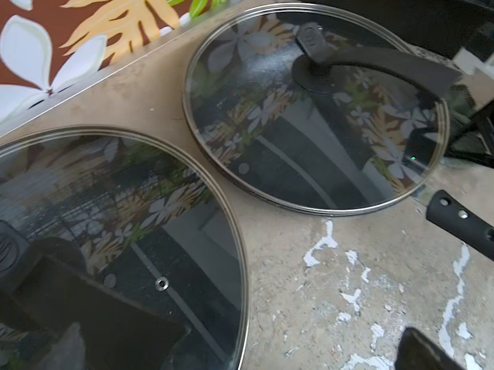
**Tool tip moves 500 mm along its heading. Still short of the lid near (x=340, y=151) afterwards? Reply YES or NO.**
NO.

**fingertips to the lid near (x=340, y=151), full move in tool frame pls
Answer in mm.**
Go 98 mm right, 46 mm down and 235 mm forward.

